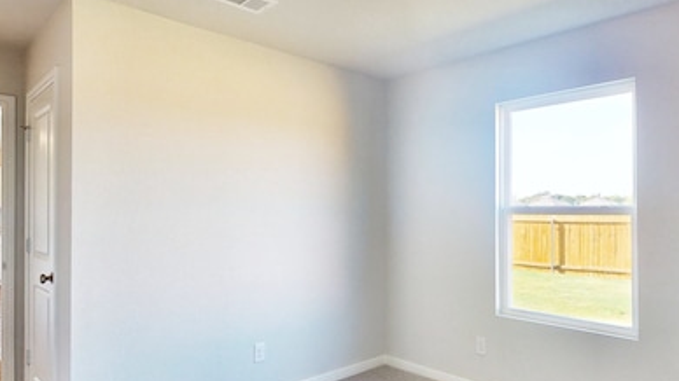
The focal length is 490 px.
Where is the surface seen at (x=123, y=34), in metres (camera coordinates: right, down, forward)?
(-1.20, -0.88, 2.81)

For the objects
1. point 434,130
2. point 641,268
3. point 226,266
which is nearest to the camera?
point 641,268

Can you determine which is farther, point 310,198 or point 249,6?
point 310,198

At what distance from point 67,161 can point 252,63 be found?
1.33m

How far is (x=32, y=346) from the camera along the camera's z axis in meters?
3.32

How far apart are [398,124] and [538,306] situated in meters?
1.86

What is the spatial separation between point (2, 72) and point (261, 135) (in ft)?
6.10

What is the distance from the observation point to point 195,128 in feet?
10.1

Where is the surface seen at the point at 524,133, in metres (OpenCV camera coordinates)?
(1.31, -0.40, 3.39)

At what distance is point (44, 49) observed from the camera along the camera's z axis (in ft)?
10.2

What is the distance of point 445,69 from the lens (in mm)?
3802

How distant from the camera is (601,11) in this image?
2.75 m

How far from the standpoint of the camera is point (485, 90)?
3.52m

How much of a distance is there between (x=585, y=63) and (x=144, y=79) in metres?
2.66

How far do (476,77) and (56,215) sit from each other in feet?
9.45

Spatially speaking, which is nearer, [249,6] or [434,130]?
[249,6]

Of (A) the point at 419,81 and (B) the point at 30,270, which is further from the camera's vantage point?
(A) the point at 419,81

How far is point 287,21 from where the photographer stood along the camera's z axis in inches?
119

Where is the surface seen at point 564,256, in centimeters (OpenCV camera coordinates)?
(149, 43, 313)

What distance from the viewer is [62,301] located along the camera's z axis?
2686 millimetres

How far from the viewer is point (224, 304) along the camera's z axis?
3199 mm

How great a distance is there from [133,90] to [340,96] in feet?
5.37

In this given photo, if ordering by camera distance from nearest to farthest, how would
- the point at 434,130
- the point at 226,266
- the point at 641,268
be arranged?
the point at 641,268, the point at 226,266, the point at 434,130
